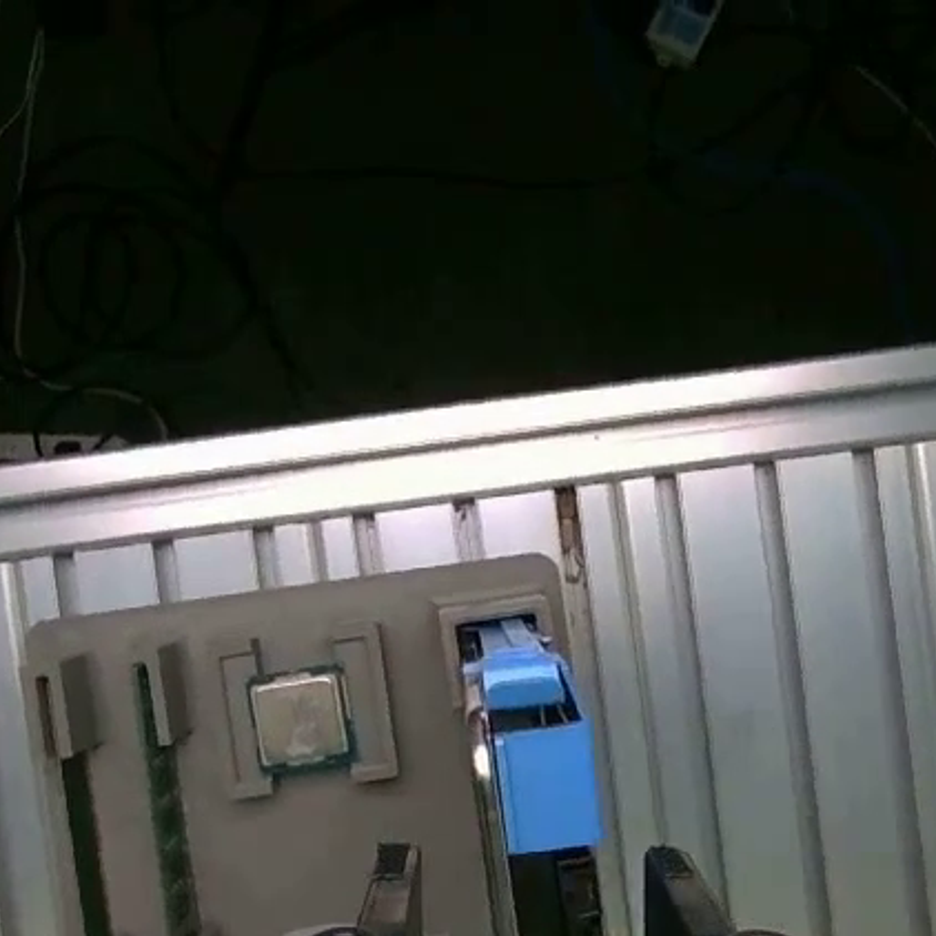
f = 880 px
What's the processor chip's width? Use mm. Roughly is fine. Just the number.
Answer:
33
